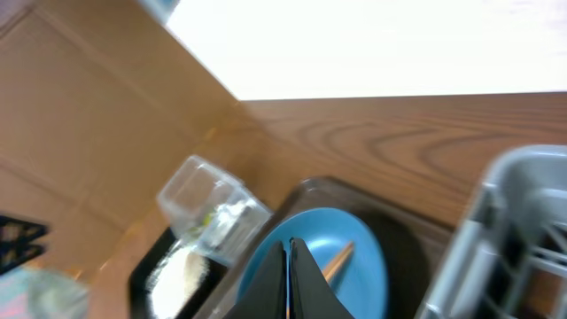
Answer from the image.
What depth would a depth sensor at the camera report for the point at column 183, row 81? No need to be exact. 39 inches
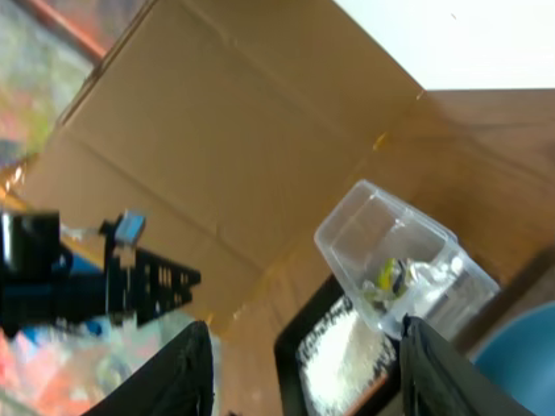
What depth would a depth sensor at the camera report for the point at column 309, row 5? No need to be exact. 37 inches
